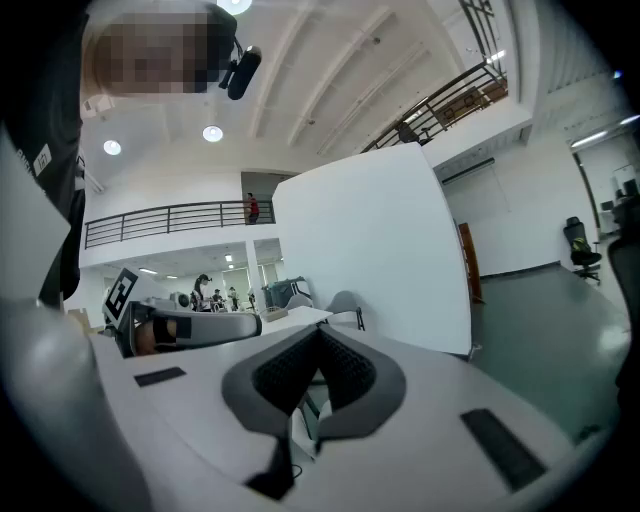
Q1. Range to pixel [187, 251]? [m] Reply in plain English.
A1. About 3.25 m from the camera.

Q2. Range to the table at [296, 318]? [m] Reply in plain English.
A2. About 1.32 m from the camera.

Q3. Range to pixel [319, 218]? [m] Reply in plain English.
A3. About 2.44 m from the camera.

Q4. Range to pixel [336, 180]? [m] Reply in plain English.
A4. About 1.98 m from the camera.

